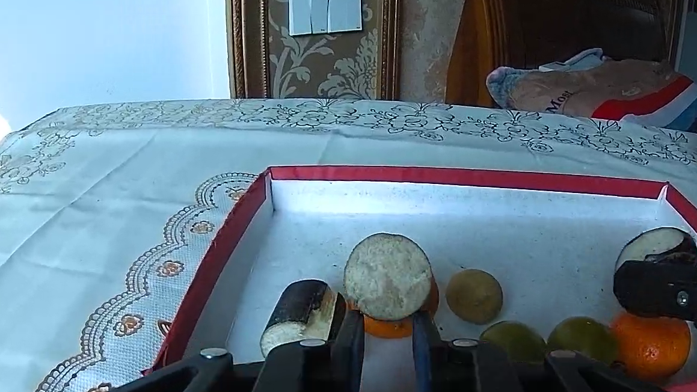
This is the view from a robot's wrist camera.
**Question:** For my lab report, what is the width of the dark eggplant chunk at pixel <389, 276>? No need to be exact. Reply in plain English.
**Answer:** The dark eggplant chunk at pixel <389, 276> has a width of 3 centimetres.

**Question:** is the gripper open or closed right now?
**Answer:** it's at least partly open

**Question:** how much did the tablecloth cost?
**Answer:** i can't tell the tablecloth's price from a photo.

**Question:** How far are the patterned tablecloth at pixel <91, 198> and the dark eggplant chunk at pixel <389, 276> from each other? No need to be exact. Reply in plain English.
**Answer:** The real-world distance between the patterned tablecloth at pixel <91, 198> and the dark eggplant chunk at pixel <389, 276> is approximately 31 centimetres.

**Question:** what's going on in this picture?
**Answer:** a dark gripper is reaching over a red-rimmed white box holding eggplant pieces and some round green, brown and orange produce, on a table with a patterned white cloth.

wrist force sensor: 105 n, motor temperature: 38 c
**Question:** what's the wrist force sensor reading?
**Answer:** the wrist force sensor reads 105 n.

